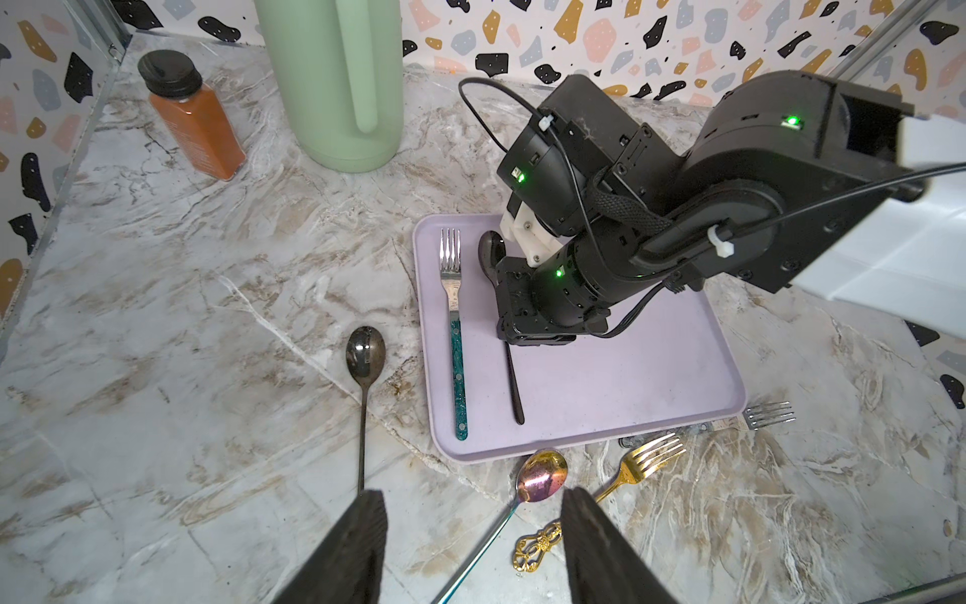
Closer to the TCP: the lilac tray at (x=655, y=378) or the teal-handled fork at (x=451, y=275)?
the teal-handled fork
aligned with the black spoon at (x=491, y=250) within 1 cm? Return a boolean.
false
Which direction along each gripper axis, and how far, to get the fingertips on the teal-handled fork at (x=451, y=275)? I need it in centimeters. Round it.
left: 3 cm / down: 5 cm / forward: 30 cm
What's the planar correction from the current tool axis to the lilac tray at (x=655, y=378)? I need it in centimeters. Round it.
right: 21 cm / down: 16 cm
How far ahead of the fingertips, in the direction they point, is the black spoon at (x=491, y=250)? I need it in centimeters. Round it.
30 cm
